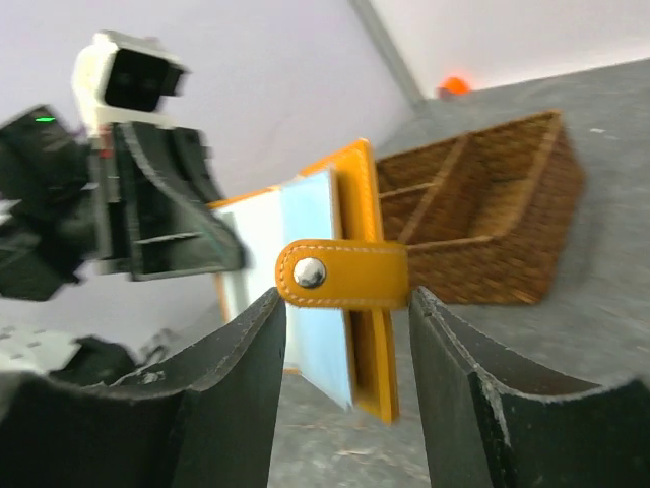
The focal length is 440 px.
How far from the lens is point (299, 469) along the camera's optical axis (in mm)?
383

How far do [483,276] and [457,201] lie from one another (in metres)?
0.12

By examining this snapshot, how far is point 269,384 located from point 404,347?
325 millimetres

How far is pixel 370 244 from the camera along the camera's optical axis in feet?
0.46

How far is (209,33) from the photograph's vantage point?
2.582ft

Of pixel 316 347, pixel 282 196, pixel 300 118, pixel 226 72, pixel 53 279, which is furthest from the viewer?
pixel 300 118

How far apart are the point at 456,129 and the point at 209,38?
18.18 inches

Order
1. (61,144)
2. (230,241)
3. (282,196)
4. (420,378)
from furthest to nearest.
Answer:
(61,144)
(230,241)
(282,196)
(420,378)

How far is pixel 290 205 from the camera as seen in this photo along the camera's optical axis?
204 mm

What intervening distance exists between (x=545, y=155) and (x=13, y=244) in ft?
1.46

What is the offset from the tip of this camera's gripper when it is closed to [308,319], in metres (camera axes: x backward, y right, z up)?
(-0.041, -0.015, -0.015)

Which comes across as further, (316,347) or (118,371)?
(118,371)

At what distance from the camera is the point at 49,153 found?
330 millimetres

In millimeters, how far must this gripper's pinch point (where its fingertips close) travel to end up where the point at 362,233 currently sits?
22

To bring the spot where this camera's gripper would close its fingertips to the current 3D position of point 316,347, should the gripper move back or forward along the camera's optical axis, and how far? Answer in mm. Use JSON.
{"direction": "forward", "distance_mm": 36}

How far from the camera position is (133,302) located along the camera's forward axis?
80.8 centimetres

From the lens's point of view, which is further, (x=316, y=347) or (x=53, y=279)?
(x=53, y=279)

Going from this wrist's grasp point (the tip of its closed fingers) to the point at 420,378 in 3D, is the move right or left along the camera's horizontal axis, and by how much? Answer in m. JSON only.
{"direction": "right", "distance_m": 0.018}

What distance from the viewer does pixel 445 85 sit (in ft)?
2.84

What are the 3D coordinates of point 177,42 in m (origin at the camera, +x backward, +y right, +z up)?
(-0.768, -0.253, 0.347)

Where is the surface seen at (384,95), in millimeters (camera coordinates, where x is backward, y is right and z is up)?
(-952, 131, 325)

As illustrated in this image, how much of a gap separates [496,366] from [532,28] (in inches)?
28.78

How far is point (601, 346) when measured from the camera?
294 mm

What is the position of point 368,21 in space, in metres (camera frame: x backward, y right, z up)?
(-0.895, 0.090, 0.456)

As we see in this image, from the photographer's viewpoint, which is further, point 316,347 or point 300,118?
point 300,118

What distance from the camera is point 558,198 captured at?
379 mm
